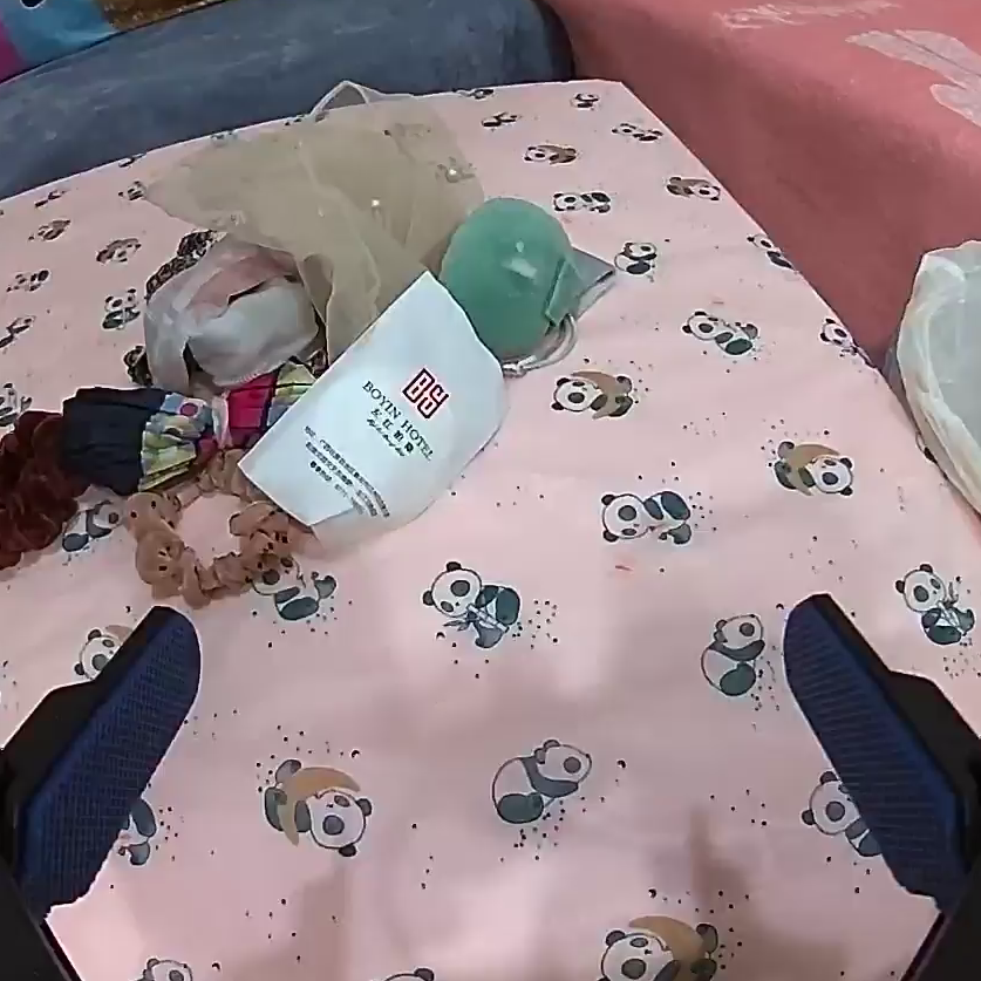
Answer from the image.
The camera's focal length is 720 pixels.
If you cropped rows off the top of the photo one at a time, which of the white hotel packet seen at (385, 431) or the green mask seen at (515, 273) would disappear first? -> the green mask
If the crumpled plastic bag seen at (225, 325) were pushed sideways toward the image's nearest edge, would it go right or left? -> left
